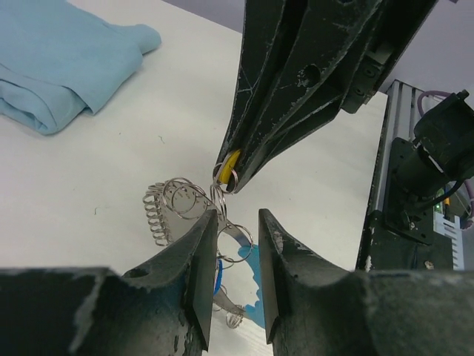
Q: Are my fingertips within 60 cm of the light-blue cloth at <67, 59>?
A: Yes.
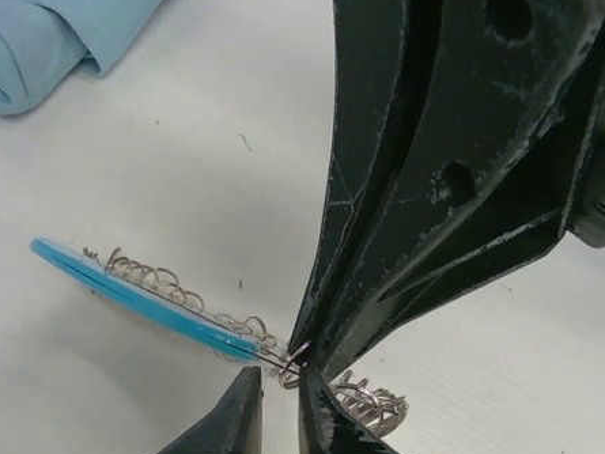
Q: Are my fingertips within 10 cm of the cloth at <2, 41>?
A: No.
